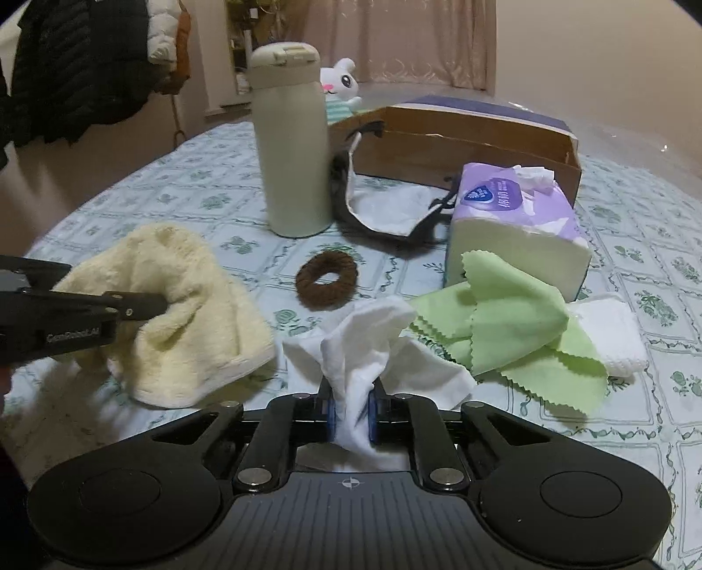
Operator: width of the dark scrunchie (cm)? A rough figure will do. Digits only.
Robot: 5
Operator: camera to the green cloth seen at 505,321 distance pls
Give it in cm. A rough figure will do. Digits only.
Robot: 16
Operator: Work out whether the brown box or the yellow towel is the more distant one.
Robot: brown box
